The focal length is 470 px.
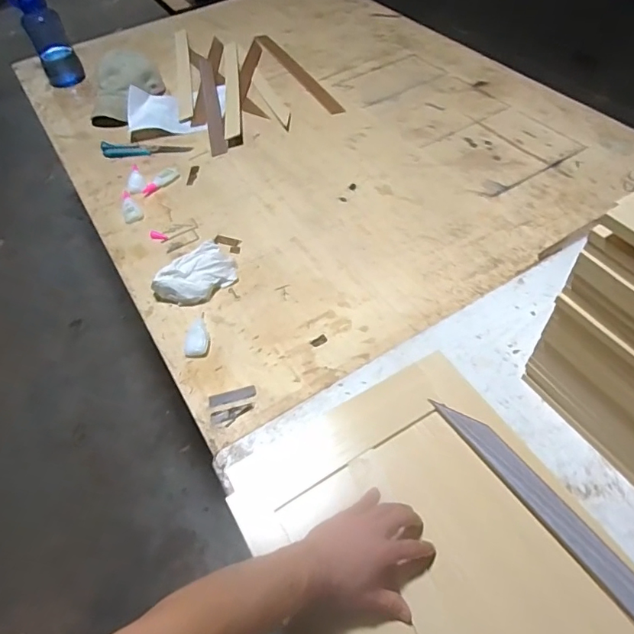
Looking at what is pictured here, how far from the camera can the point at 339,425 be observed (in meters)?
0.730

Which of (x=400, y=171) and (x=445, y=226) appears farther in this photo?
(x=400, y=171)

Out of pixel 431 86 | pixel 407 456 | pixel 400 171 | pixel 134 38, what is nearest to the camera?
pixel 407 456

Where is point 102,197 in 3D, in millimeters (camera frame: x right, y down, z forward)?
(-514, -287, 1137)

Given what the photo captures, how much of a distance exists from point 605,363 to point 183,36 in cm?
167.6

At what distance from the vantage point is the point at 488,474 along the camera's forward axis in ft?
2.093

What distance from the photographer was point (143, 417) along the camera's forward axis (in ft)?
5.808

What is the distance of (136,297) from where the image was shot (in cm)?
94.2

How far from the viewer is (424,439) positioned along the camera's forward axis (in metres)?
0.689

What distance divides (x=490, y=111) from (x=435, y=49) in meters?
0.398

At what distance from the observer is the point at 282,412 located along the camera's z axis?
0.771 meters

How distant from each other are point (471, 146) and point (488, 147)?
38 mm

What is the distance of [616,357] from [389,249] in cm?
50.0

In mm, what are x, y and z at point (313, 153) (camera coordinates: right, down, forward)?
(-9, -415, 1205)

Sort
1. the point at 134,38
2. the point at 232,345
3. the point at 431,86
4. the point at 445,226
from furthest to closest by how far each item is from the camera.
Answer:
the point at 134,38 → the point at 431,86 → the point at 445,226 → the point at 232,345

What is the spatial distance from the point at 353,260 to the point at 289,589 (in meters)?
0.644

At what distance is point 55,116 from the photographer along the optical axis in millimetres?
1385

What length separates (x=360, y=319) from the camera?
2.875 ft

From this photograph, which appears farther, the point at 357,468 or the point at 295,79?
the point at 295,79

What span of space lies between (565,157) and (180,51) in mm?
1240

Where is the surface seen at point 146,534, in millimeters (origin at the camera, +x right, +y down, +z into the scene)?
(-526, 669, 1460)

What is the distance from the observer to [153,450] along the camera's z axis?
166.8cm

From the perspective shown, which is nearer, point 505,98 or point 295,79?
point 505,98
